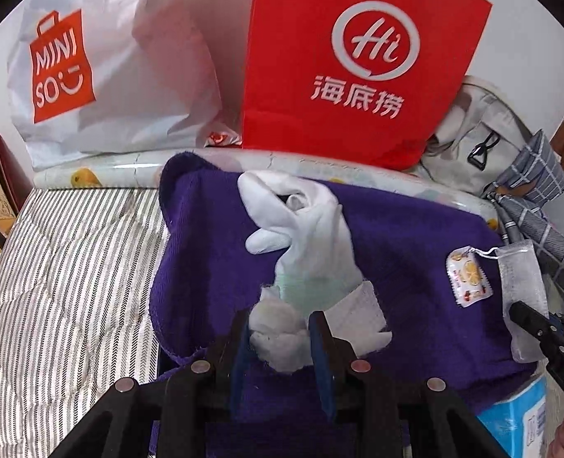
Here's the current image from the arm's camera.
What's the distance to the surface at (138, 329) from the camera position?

About 0.153 m from the camera.

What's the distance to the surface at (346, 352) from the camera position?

About 0.081 m from the camera.

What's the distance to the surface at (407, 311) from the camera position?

About 0.191 m from the camera.

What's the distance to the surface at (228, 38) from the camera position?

About 0.222 m from the camera.

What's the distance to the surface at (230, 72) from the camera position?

About 0.252 m from the camera.

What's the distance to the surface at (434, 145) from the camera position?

About 0.298 m from the camera.

